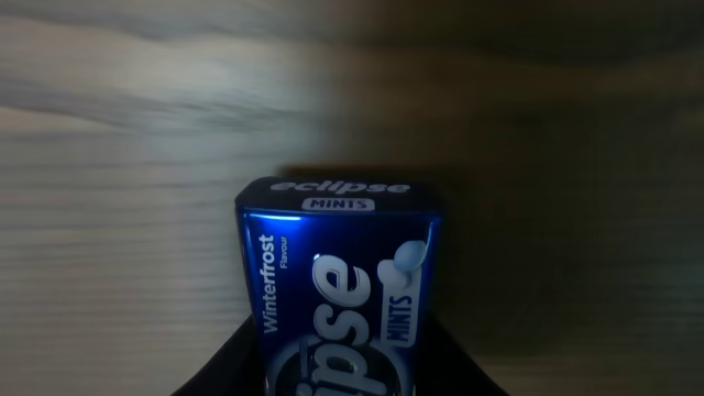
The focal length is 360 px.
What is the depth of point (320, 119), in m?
0.088
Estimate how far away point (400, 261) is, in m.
0.063
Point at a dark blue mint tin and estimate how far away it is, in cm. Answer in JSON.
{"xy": [338, 235], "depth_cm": 6.2}
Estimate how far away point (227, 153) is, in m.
0.091
